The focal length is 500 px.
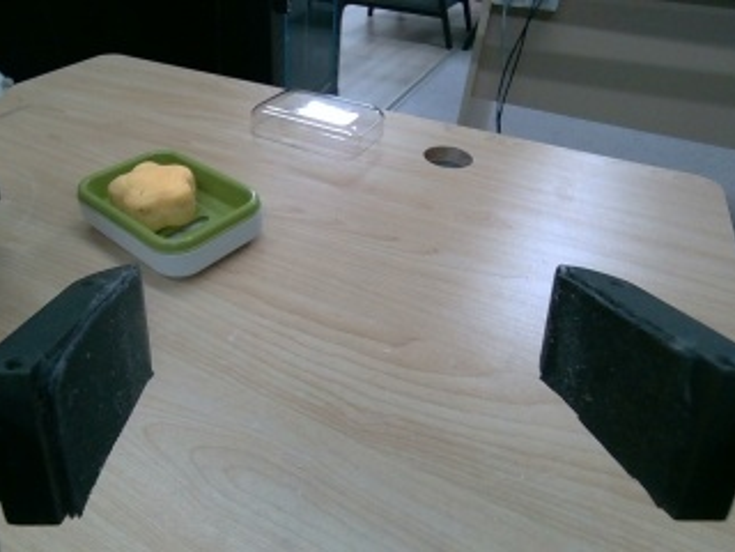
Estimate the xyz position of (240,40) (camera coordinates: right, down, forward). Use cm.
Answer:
(-46.1, -85.1, 175.9)

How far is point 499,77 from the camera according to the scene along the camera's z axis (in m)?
1.492

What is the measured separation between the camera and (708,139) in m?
1.409

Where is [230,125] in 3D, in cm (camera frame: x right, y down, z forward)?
(-15.4, -16.9, 54.9)

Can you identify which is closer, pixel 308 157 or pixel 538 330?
pixel 538 330

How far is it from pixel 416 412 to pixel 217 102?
48.7 cm

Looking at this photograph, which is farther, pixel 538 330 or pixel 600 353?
pixel 538 330

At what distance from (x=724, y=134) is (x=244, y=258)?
148.6 centimetres

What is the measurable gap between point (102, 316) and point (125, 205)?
307 millimetres

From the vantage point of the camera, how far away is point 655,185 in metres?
0.505

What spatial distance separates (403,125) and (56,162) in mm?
369

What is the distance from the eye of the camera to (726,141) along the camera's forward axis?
1398mm

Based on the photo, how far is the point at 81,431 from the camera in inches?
2.65

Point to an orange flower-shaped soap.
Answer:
(155, 189)

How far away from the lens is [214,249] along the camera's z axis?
0.336 m

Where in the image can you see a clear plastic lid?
[315,120]

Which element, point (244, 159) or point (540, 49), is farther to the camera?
point (540, 49)

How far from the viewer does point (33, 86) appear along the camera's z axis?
1.991ft

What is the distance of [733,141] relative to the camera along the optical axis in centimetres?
139.3
